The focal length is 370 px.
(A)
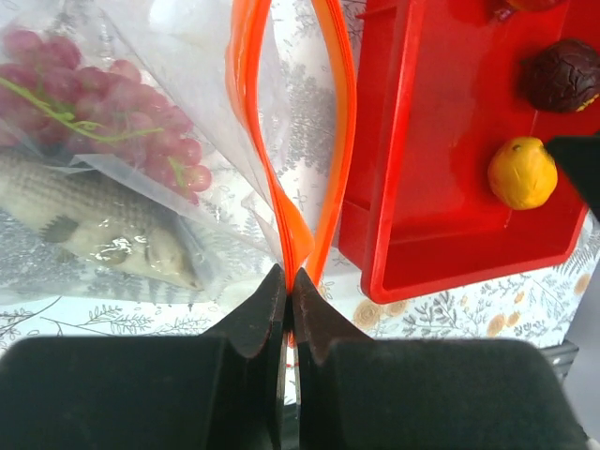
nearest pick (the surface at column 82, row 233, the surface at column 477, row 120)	The surface at column 82, row 233
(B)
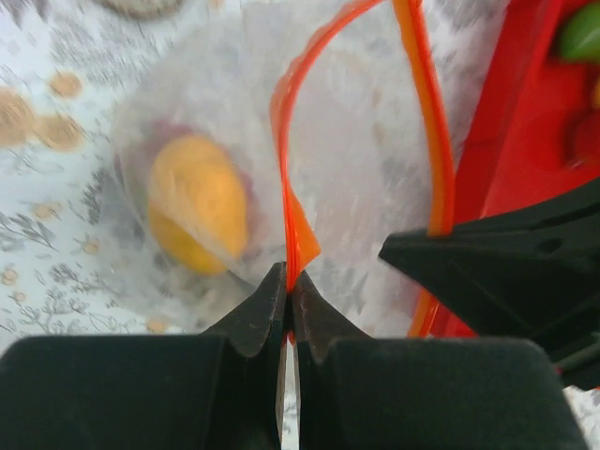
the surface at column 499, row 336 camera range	186 mm
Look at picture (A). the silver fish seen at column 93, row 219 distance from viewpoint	236 mm
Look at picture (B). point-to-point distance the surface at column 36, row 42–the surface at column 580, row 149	546 mm
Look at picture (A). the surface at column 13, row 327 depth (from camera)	259 mm
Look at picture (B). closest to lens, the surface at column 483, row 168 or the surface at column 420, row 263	The surface at column 420, row 263
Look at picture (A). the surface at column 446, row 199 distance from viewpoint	400 mm
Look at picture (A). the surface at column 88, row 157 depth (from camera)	234 mm
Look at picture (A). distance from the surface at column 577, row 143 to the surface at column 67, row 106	326 mm
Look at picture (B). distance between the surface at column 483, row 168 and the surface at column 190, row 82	286 mm
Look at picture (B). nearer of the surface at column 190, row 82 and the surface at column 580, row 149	The surface at column 190, row 82
